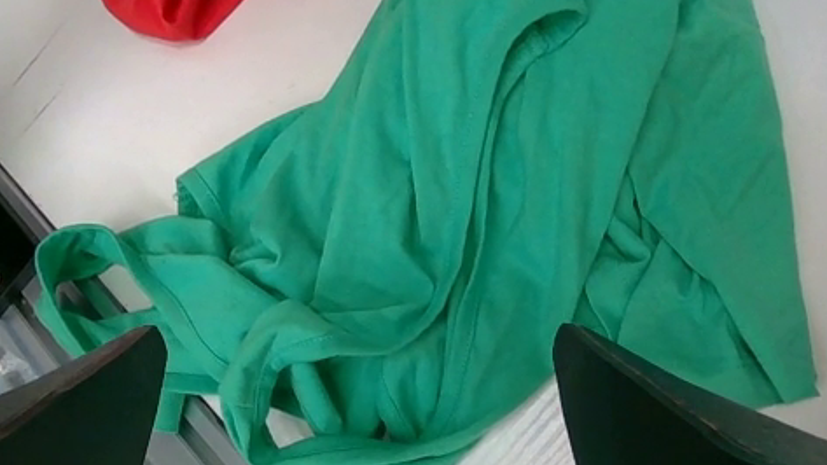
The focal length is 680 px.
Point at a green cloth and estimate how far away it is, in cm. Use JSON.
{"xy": [541, 147], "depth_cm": 29.9}
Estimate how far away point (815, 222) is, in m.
0.282
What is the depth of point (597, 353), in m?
0.127
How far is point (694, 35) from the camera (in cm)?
28.4
